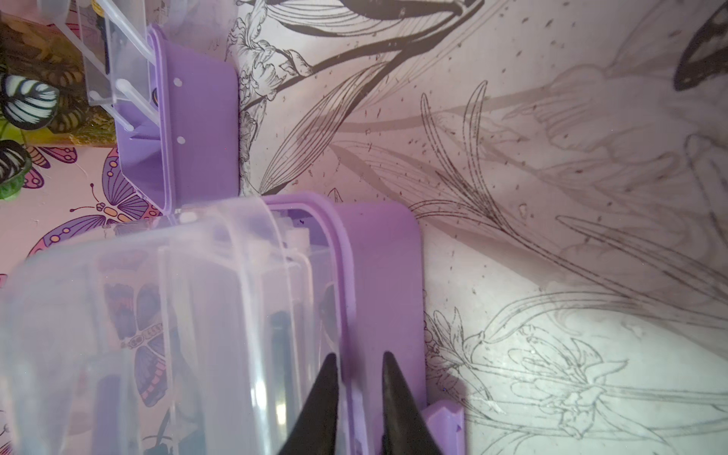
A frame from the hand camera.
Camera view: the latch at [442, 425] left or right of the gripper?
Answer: My answer: right.
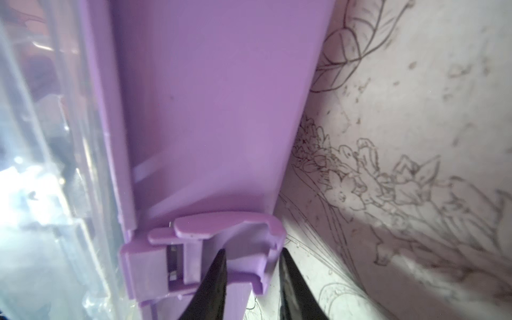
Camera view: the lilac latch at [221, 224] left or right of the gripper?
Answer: My answer: left.
